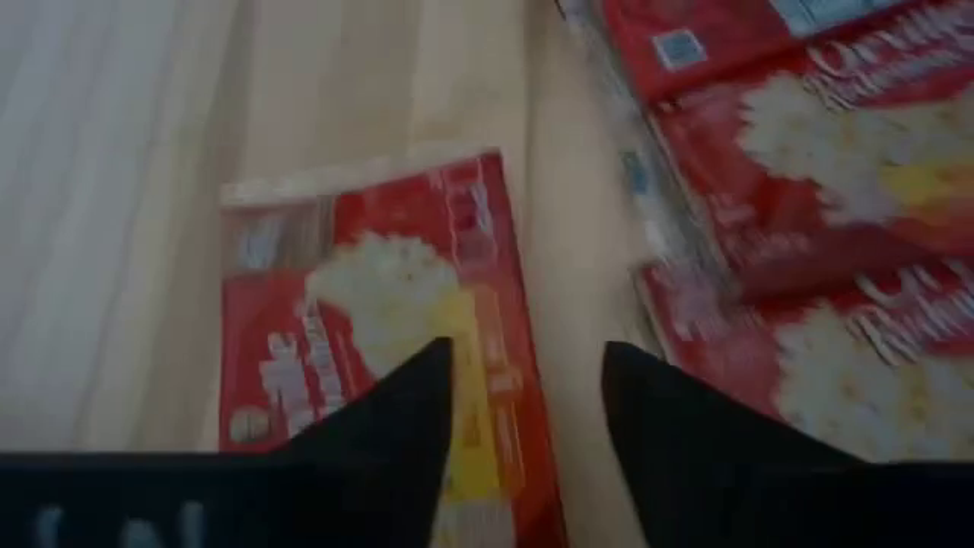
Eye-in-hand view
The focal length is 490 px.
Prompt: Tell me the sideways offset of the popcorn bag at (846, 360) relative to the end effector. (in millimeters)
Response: 75mm to the right

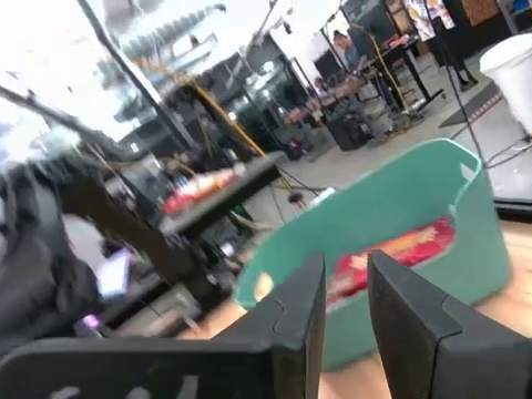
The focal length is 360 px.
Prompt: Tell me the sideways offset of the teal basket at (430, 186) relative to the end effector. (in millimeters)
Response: 134mm to the right

